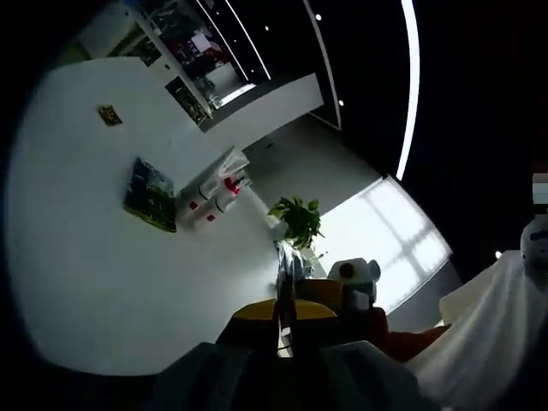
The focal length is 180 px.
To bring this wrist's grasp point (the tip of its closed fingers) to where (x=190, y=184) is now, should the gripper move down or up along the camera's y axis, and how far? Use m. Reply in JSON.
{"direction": "up", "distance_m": 0.116}

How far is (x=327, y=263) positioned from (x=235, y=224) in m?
1.954

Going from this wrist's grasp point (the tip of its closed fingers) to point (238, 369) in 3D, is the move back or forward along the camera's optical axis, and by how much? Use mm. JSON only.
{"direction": "back", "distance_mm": 81}

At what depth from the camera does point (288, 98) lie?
7.943 ft

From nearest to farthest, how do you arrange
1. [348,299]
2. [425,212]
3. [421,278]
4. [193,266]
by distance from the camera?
[348,299] → [193,266] → [421,278] → [425,212]

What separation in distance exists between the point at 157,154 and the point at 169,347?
16.38 inches

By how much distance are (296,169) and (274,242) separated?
2.219 m

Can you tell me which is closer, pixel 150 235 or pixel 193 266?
pixel 150 235

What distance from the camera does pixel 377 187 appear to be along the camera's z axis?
256.3 cm

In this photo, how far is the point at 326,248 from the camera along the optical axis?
7.973 ft

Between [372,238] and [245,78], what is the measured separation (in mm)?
5357

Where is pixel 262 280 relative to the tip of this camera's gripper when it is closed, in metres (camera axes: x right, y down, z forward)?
(-0.063, 0.160, 0.446)

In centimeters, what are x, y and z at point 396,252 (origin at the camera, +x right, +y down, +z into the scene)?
(157.1, 48.9, 211.4)

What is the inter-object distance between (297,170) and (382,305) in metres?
2.480

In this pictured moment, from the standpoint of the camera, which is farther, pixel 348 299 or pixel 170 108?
pixel 170 108

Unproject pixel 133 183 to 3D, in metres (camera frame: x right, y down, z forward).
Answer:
(-0.259, -0.057, 0.231)

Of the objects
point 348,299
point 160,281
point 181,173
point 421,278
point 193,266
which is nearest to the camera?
point 348,299

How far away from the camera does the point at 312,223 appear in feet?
3.877

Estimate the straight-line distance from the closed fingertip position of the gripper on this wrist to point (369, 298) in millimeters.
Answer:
155

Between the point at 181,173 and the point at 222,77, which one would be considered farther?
the point at 222,77

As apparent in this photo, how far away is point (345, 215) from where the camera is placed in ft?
8.345

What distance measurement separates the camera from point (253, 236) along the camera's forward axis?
2.510ft

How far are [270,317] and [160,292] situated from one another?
0.195 m

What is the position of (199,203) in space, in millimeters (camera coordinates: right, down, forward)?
(-158, -26, 322)

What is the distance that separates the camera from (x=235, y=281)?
1.326 feet

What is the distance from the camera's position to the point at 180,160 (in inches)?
18.61

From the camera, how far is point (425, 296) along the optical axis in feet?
5.701
